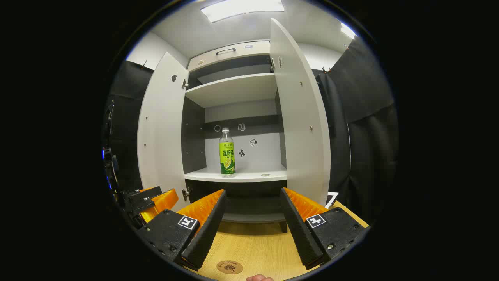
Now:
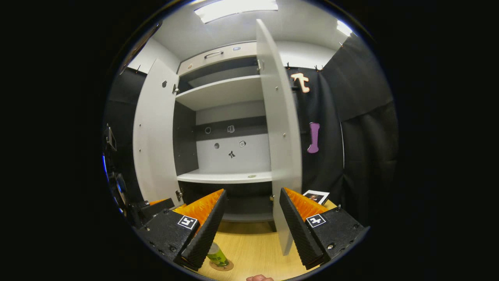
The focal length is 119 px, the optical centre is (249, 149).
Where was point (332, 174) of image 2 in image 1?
[339, 175]
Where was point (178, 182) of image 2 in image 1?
[185, 181]
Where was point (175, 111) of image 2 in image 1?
[184, 107]
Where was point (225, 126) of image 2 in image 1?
[236, 124]
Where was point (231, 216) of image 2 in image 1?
[241, 217]
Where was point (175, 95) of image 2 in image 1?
[184, 89]
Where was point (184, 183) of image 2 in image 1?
[191, 181]
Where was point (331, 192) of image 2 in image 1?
[340, 192]
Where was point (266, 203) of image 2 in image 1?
[277, 204]
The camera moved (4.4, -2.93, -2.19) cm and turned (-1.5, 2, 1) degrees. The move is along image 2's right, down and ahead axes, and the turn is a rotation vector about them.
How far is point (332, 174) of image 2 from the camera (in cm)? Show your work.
Same point in image 1: (339, 175)
Lens distortion: too large to triangulate
Depth ~ 95.9 cm
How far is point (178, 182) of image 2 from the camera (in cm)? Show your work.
Same point in image 1: (185, 181)
Lens distortion: too large to triangulate
Depth ~ 56.0 cm
